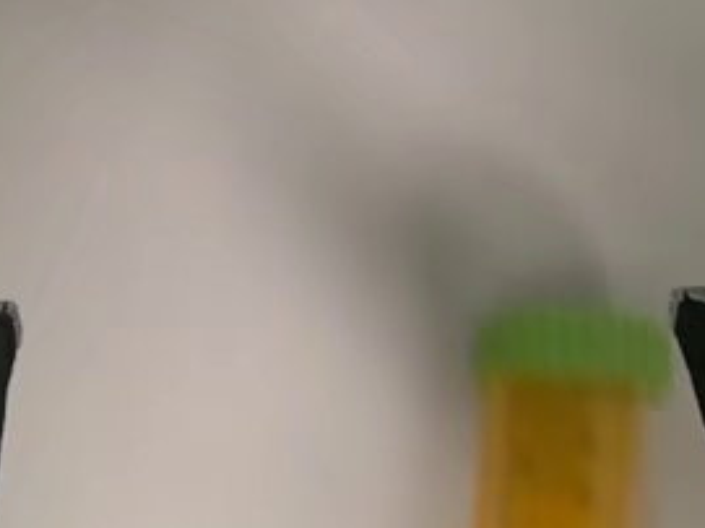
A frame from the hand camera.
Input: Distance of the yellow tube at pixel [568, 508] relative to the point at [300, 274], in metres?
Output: about 0.068 m
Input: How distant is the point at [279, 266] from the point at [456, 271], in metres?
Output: about 0.035 m
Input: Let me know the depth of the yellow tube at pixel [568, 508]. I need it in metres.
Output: about 0.181 m
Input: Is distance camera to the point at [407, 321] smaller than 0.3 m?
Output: yes
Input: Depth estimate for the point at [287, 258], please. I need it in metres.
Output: about 0.209 m
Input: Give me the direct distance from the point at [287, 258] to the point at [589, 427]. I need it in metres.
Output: about 0.067 m
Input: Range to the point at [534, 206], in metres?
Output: about 0.207 m
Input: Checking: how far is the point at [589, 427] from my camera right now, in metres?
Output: about 0.185 m
